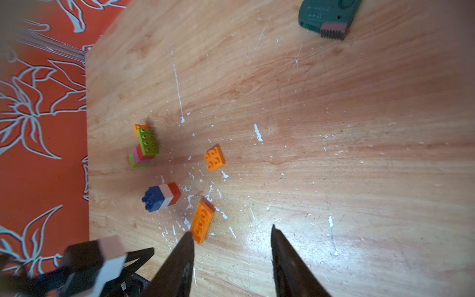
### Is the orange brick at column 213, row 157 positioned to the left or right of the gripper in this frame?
left

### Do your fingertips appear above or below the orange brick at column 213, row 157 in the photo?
below

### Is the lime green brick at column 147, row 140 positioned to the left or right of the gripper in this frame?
left

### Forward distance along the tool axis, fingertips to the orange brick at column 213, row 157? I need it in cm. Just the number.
18.7

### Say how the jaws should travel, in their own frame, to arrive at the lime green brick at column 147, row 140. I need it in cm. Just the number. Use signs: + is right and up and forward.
-20.1, -7.7, 28.6

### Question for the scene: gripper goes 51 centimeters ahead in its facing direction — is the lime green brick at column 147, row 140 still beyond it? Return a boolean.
false

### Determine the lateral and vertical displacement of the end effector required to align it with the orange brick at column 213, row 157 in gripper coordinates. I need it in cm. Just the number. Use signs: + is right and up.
-3.5, -5.9

